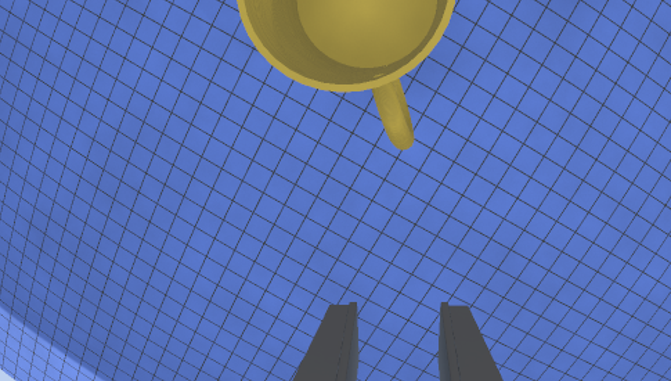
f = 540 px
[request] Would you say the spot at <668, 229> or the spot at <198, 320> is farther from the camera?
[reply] spot at <198, 320>
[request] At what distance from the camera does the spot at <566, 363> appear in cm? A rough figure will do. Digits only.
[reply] 36
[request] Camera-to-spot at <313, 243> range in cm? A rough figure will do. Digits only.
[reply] 35
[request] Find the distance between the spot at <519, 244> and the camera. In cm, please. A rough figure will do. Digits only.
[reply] 33
